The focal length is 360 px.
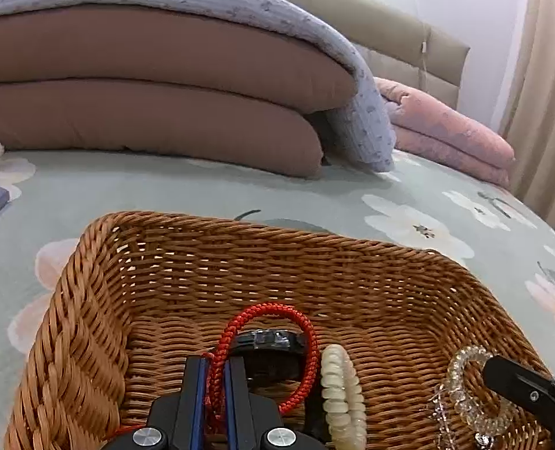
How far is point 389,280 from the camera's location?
10.35 inches

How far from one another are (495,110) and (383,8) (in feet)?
3.499

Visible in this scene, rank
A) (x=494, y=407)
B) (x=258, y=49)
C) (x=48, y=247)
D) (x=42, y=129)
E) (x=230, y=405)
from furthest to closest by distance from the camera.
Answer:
(x=258, y=49) → (x=42, y=129) → (x=48, y=247) → (x=494, y=407) → (x=230, y=405)

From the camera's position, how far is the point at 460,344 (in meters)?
0.246

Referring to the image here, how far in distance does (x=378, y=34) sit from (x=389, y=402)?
1726mm

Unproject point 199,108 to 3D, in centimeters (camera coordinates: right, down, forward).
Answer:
(-10.4, -16.7, 48.0)

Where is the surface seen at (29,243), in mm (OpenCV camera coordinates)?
(-205, 10, 249)

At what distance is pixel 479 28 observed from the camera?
5.528 ft

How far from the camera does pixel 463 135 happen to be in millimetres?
1163

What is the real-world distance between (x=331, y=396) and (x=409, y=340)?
0.468 feet

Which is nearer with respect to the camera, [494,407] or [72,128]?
[494,407]

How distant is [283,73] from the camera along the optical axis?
1.654 ft

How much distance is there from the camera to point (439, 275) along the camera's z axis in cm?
27.3

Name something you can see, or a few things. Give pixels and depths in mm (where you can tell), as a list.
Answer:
- red cord bracelet (264, 334)
- woven basket (86, 334): 130 mm

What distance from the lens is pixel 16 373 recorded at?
5.77 inches

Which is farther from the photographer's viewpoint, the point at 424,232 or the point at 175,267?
the point at 424,232

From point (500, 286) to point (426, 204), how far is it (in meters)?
0.247

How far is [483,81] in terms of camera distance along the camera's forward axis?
6.075ft
